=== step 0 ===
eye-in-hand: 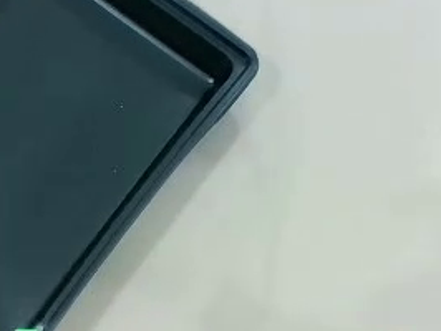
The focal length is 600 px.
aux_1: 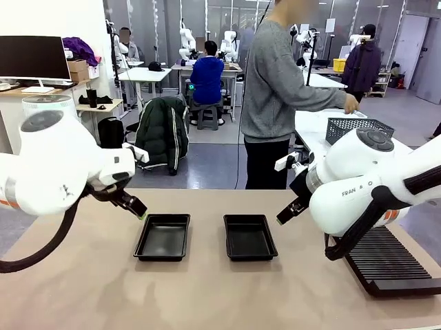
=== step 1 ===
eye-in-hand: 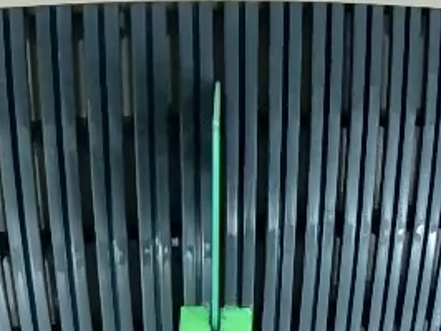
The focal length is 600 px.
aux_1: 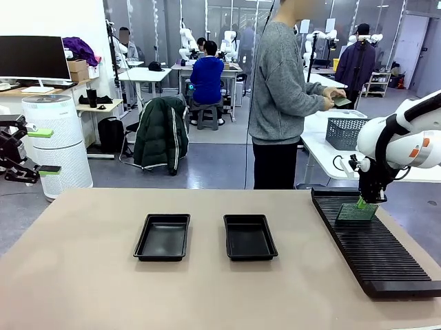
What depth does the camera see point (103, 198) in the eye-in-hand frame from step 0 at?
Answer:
267 millimetres
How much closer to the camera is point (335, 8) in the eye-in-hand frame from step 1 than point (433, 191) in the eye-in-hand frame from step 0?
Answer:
96 millimetres
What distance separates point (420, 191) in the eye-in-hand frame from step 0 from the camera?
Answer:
299 millimetres
